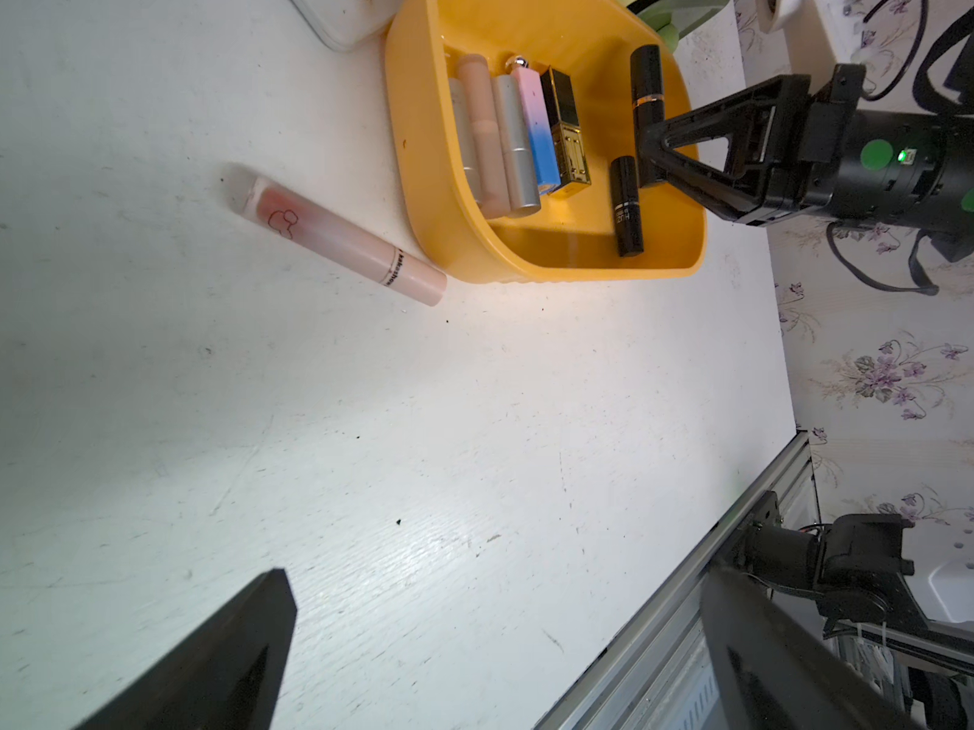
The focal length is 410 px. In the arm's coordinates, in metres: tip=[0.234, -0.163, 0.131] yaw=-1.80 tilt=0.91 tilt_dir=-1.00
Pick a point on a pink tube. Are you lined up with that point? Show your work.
Pink tube: pixel (277, 208)
Spot straight below the gripper: (332, 508)
Offset right in the picture ≈ -0.034 m
Offset up in the picture ≈ 0.117 m
Picture right, in the arm's axes = (cos(yaw), sin(yaw)) = (cos(-1.80), sin(-1.80)) = (-0.227, -0.974)
Picture up, in the arm's axes = (-sin(yaw), cos(yaw)) = (0.974, -0.227)
Move = offset right * picture right + offset up * picture up = -0.034 * (-0.227, -0.974) + 0.117 * (0.974, -0.227) = (0.122, 0.007) m
New position = tip + move = (0.234, -0.163) + (0.122, 0.007) = (0.356, -0.156) m
Length of the move = sqrt(0.122^2 + 0.007^2) = 0.122 m
Lined up (within 0.02 m)? 0.122 >= 0.02, so no
